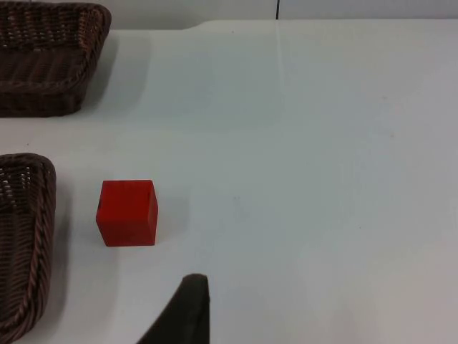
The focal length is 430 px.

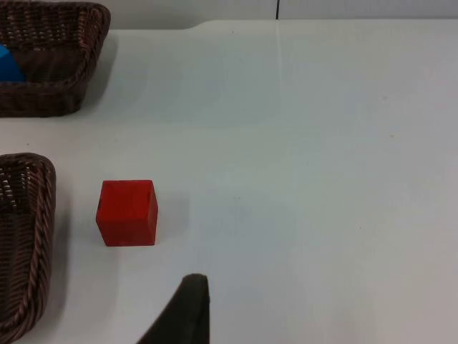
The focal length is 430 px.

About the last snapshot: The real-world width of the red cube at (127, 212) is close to 0.063m.
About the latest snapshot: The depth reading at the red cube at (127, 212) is 0.405m.
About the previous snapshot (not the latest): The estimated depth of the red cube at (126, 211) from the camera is 0.406m.
